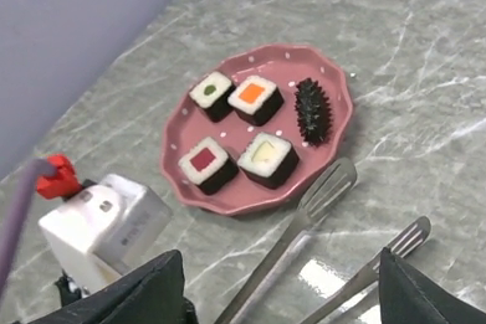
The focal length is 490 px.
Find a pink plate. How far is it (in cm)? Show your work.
Position in the image: (284, 63)
Edge pixels: (183, 203), (327, 59)
Size in the image = sqrt((327 - 183)**2 + (203 - 59)**2) = 204 px
Real size ~ 19.4 cm
Depth = focal length * real size / size in the image = 490 * 19.4 / 204 = 46.6 cm
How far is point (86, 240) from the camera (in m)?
0.229
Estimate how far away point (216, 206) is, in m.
0.434
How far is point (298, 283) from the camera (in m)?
0.391
